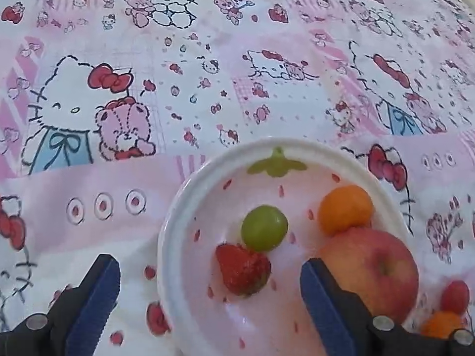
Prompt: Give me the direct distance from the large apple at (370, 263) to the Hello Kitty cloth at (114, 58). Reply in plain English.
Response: The direct distance between the large apple at (370, 263) and the Hello Kitty cloth at (114, 58) works out to 10.8 inches.

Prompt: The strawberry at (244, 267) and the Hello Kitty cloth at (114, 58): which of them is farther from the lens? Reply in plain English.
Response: Between the strawberry at (244, 267) and the Hello Kitty cloth at (114, 58), the more distant from the lens is the Hello Kitty cloth.

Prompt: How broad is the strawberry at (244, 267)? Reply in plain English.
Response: The strawberry at (244, 267) is approximately 1.4 inches in width.

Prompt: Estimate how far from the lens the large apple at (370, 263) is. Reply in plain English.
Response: The distance between the lens and the large apple at (370, 263) is 6.0 inches.

